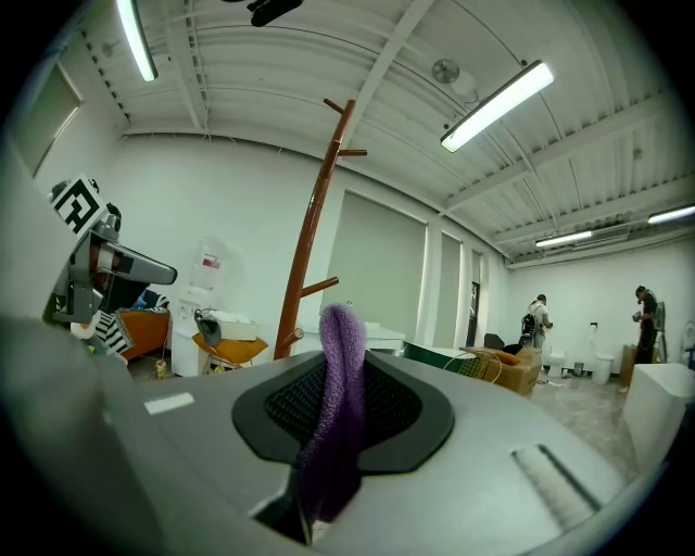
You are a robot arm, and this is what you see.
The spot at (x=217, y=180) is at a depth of 4.7 feet.
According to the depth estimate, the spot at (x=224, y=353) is 2.7 feet from the camera.
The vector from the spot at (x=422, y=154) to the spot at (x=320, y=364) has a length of 7.5 feet.
